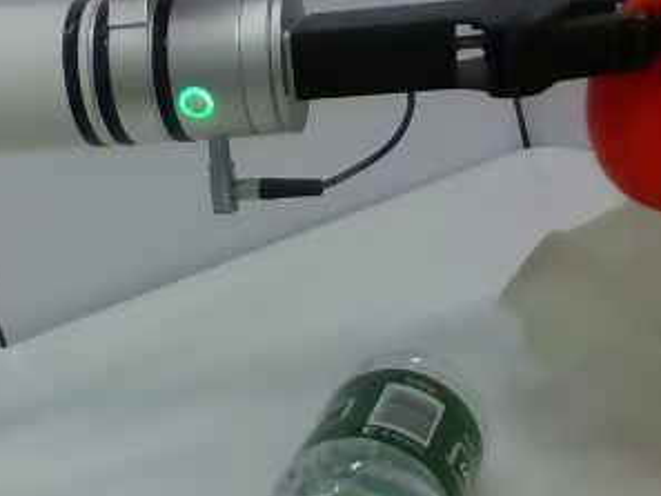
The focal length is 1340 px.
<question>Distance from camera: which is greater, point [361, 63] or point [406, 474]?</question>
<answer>point [361, 63]</answer>
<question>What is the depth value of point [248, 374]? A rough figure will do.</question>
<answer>70 centimetres</answer>
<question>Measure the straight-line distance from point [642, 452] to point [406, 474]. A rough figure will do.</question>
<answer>12 centimetres</answer>
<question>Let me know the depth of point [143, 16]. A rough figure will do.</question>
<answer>51 centimetres</answer>
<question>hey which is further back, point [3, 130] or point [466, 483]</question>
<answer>point [3, 130]</answer>
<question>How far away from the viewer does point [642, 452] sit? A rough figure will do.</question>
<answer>50 centimetres</answer>
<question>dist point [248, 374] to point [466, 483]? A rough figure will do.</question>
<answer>26 centimetres</answer>
